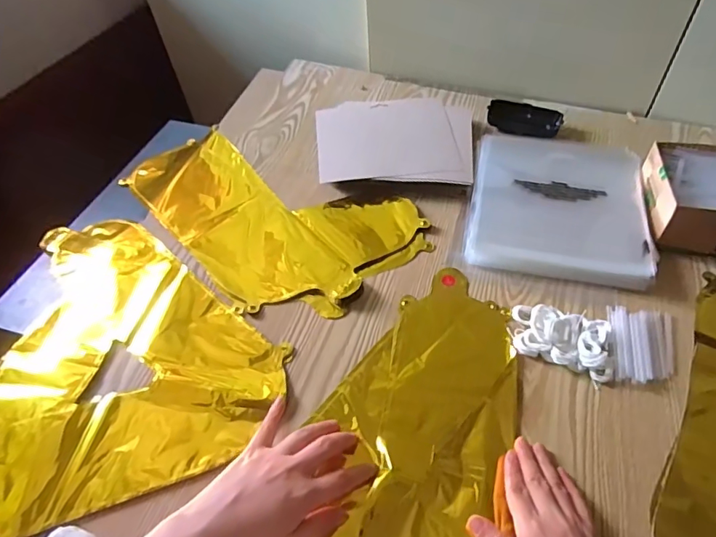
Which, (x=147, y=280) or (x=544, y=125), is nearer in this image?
(x=147, y=280)

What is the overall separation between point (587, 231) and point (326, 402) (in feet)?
1.210

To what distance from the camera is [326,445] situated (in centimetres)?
41.9

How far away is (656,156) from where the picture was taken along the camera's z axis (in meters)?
0.594

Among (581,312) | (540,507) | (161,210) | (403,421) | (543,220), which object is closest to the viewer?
(540,507)

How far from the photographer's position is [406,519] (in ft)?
1.343

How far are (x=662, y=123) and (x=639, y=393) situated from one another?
505 mm

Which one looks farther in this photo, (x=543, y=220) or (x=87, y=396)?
(x=543, y=220)

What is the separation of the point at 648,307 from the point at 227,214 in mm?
535

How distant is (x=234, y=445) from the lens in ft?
1.532

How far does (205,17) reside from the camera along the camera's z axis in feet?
3.425

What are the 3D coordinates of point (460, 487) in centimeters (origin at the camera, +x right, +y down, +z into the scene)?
(9.0, 19.1, 42.0)

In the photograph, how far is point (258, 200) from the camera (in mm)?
679

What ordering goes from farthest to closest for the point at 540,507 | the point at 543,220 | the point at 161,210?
the point at 161,210 > the point at 543,220 > the point at 540,507

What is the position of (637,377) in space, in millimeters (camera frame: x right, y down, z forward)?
(277, 108, 463)

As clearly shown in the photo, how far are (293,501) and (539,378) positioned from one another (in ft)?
0.864

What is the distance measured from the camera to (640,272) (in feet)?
1.733

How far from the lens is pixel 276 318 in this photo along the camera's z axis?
1.810 feet

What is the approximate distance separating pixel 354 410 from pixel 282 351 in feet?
0.333

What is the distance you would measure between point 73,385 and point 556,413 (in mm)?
479

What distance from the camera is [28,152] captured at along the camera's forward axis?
104.1 cm

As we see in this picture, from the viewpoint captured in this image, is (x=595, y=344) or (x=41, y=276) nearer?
(x=595, y=344)

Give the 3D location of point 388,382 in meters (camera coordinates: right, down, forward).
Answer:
(0.032, 0.116, 0.494)
